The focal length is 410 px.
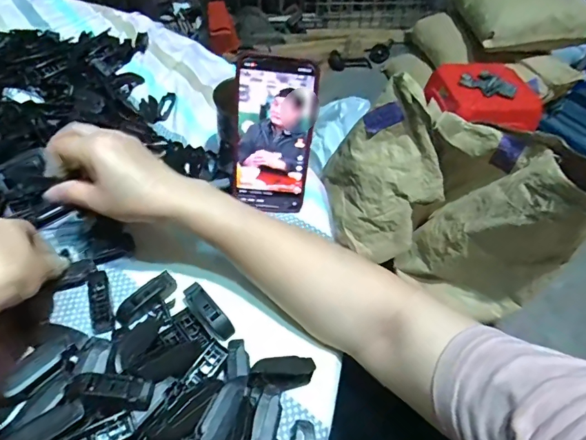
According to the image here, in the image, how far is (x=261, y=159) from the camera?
422mm

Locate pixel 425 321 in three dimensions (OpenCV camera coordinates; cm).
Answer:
(10.3, 7.9, 32.0)

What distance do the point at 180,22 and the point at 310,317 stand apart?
7.399 ft

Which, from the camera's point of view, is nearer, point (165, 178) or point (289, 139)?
point (165, 178)

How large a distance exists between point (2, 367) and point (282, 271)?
0.227 m

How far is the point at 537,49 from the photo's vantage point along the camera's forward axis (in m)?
1.871

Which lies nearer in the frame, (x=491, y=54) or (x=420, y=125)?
(x=420, y=125)

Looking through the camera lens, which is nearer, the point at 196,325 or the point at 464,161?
the point at 196,325

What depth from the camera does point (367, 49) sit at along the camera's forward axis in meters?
2.521

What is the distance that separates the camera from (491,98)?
4.418ft

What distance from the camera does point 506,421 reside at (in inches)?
9.59

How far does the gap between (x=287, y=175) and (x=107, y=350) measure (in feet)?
0.758

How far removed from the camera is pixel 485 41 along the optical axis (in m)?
1.712

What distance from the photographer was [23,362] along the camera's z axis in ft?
1.055

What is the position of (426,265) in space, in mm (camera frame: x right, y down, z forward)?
(378, 128, 1165)

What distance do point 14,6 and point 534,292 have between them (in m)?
1.269

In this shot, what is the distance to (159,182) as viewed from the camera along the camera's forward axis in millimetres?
327

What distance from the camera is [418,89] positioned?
3.012ft

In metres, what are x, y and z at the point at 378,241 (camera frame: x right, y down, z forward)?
(0.236, 0.060, 1.129)

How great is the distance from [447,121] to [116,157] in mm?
830

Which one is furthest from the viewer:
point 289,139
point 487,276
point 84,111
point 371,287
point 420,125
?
point 487,276

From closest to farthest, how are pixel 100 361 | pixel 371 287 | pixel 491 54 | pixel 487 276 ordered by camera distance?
1. pixel 100 361
2. pixel 371 287
3. pixel 487 276
4. pixel 491 54

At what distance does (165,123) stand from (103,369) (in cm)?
34.0
